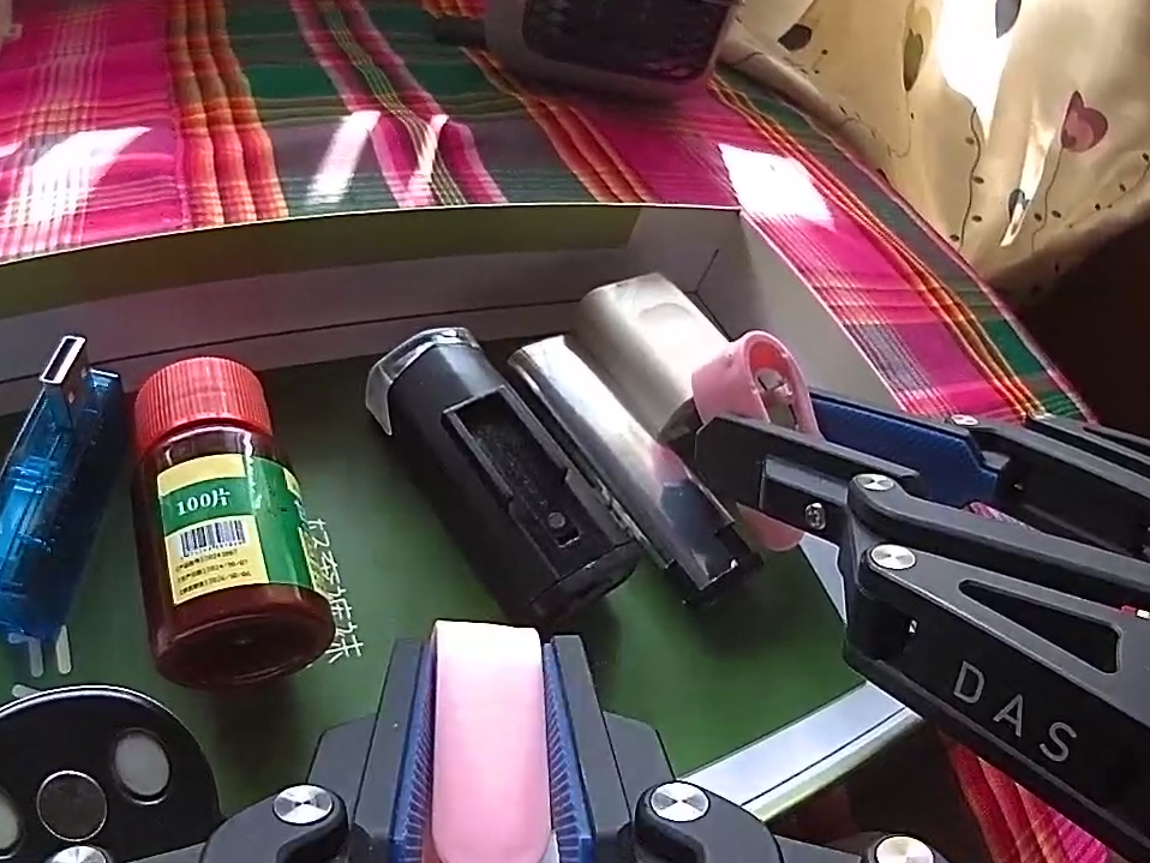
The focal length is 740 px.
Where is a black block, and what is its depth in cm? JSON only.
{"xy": [496, 483], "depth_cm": 14.1}
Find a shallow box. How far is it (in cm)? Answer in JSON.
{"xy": [292, 227], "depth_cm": 15.7}
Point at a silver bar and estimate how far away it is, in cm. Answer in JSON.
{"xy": [622, 447], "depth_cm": 16.9}
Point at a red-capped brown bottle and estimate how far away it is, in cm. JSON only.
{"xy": [226, 519], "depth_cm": 11.3}
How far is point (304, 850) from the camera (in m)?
0.071
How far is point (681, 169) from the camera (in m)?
0.292
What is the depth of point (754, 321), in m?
0.208
